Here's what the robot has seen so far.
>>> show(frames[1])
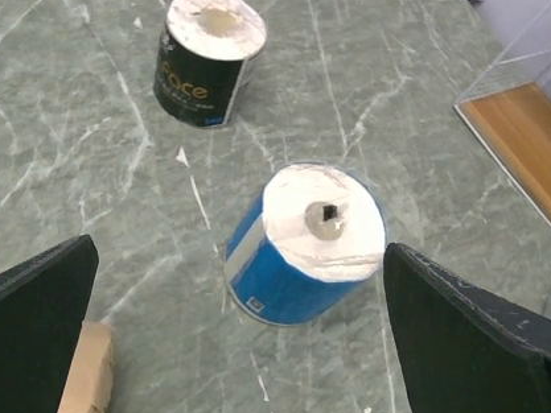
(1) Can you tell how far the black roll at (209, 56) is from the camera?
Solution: 46.7 centimetres, roughly.
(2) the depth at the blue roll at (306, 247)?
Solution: Roughly 39.1 centimetres from the viewpoint.
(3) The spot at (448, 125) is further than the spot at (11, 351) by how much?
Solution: The spot at (448, 125) sits 59.7 centimetres further back.
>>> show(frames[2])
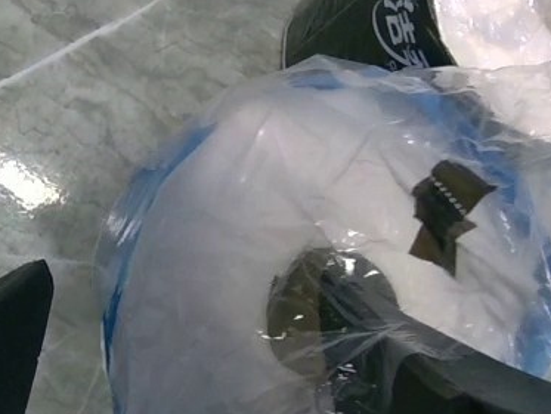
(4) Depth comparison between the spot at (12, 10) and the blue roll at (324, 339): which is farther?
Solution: The spot at (12, 10) is farther.
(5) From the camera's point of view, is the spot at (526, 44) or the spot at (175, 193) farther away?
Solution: The spot at (526, 44) sits farther back.
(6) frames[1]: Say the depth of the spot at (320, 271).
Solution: Around 38.4 centimetres.
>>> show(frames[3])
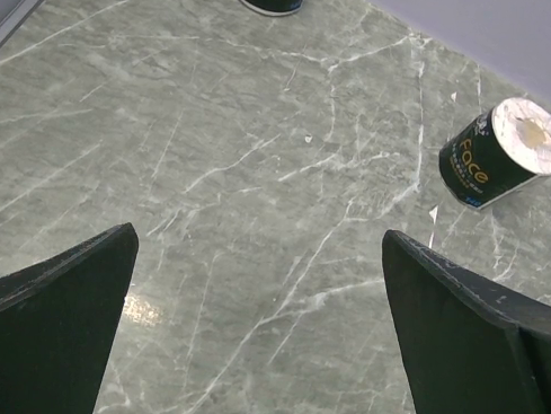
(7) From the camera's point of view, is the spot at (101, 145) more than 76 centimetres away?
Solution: nope
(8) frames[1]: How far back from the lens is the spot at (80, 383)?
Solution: Around 29.5 centimetres.
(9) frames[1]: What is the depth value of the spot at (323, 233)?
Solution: The depth is 40.5 centimetres.
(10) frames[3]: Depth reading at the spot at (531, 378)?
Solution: Its depth is about 6.3 centimetres.
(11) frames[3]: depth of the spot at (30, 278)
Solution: That's 9.8 centimetres.
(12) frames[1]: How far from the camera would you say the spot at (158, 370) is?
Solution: About 41.1 centimetres.
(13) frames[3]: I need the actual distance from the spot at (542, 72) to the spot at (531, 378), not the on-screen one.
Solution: Approximately 73.0 centimetres.
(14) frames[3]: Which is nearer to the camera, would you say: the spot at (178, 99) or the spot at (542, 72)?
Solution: That's the spot at (178, 99).
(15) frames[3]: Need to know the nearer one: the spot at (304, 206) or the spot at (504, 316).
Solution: The spot at (504, 316) sits closer.
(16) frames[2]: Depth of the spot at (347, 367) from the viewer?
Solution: About 11.6 centimetres.
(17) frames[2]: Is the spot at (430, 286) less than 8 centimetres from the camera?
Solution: nope
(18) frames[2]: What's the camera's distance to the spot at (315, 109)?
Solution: The camera is 13.2 centimetres from the spot at (315, 109).
